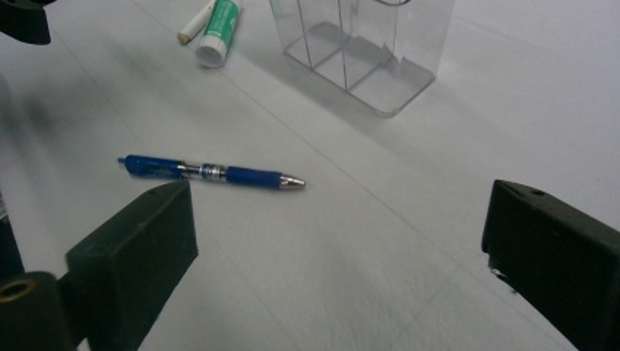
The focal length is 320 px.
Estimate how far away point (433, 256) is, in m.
0.177
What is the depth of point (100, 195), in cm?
23.6
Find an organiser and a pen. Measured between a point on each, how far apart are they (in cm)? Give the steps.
Organiser: pixel (367, 43), depth: about 19.1 cm
Pen: pixel (149, 167), depth: about 23.2 cm
Difference across the image: about 16.9 cm
Depth difference = 23.2 - 19.1 = 4.1 cm
Straight-line distance = sqrt(difference across the image^2 + depth difference^2) = sqrt(16.9^2 + 4.1^2) = 17.4 cm
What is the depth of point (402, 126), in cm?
22.6
